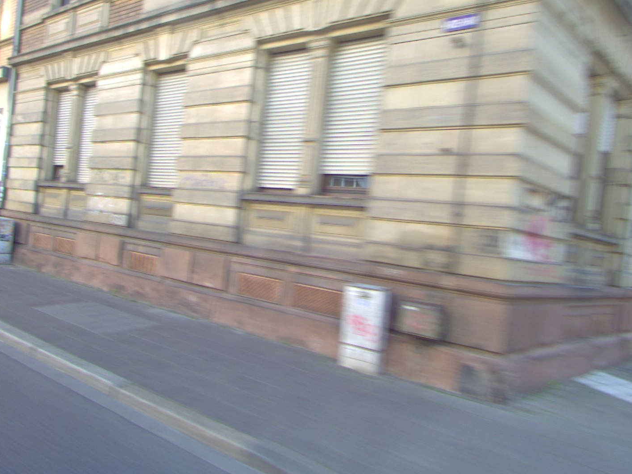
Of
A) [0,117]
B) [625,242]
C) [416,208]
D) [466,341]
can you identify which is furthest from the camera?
[0,117]

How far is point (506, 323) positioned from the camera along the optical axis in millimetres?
4418

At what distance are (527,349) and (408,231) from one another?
176 cm

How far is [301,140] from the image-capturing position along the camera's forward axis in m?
6.19

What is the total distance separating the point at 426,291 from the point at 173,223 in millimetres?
4456

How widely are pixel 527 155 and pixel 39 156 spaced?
10322mm

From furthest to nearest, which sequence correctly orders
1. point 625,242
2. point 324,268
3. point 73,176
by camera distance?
point 73,176 → point 625,242 → point 324,268

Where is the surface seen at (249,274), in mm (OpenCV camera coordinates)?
(-964, 521, 6341)

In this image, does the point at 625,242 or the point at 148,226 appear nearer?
the point at 625,242

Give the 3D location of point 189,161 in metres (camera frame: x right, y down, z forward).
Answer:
(-2.07, -1.19, 7.21)

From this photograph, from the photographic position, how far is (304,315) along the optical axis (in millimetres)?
5735

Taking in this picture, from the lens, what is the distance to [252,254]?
246 inches

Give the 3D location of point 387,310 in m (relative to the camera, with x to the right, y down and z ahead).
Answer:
(0.82, 0.82, 5.07)

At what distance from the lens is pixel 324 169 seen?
615cm

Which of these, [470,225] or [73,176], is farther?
[73,176]

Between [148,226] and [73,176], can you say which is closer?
[148,226]

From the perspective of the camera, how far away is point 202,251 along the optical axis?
685 centimetres

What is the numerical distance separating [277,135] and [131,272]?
146 inches

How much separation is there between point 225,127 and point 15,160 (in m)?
7.13

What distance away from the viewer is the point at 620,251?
699cm

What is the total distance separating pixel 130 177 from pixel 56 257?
2.74 meters

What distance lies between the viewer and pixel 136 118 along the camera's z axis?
26.8ft

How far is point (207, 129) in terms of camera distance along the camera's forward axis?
705 centimetres
